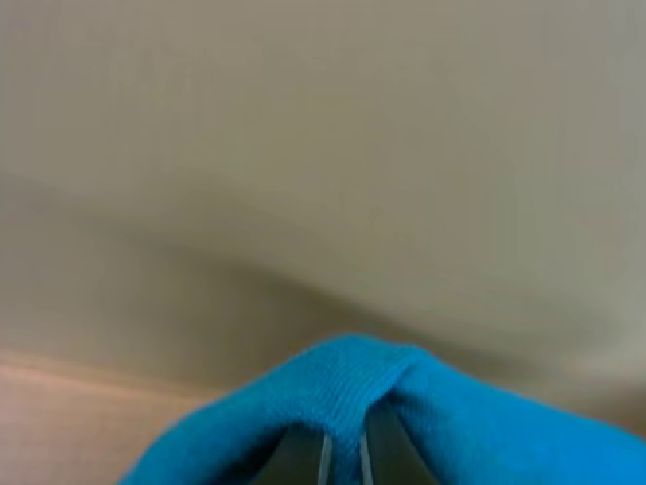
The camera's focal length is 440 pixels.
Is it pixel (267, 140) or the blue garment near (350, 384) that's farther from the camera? pixel (267, 140)
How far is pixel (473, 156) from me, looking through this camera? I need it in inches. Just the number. 10.5
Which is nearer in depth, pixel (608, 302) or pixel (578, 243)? pixel (578, 243)
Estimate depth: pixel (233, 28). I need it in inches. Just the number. 7.9
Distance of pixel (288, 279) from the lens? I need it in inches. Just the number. 13.0
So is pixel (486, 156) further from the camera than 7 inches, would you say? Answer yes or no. Yes
